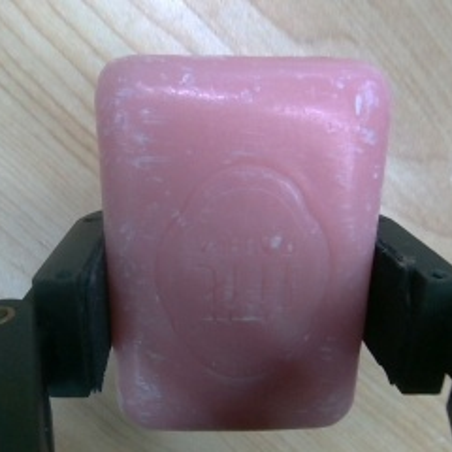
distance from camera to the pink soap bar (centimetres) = 6.5
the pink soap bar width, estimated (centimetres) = 4.8
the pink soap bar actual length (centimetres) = 6.8
